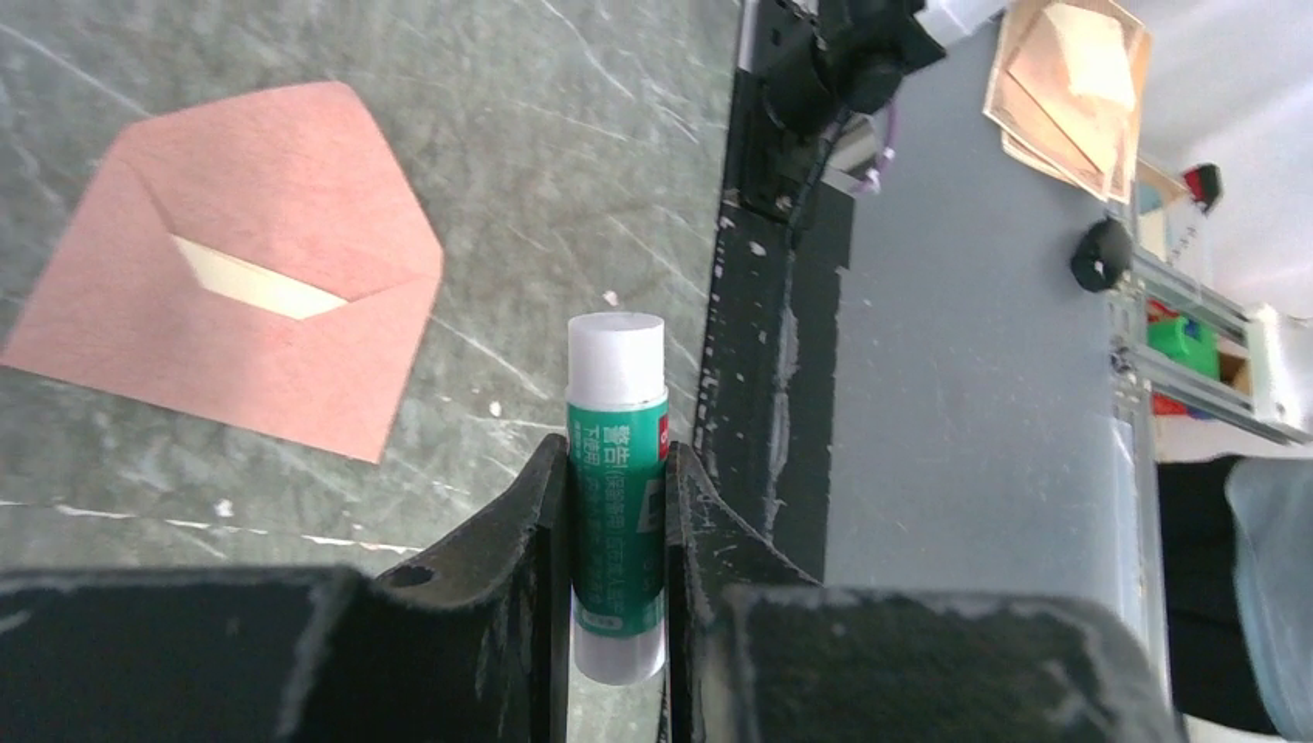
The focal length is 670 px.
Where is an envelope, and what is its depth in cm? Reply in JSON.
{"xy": [229, 302], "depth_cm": 33.5}
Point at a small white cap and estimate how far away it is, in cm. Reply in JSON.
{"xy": [617, 339], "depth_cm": 11.4}
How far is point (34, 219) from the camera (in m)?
0.31
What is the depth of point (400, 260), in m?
0.38
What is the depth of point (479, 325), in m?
0.40
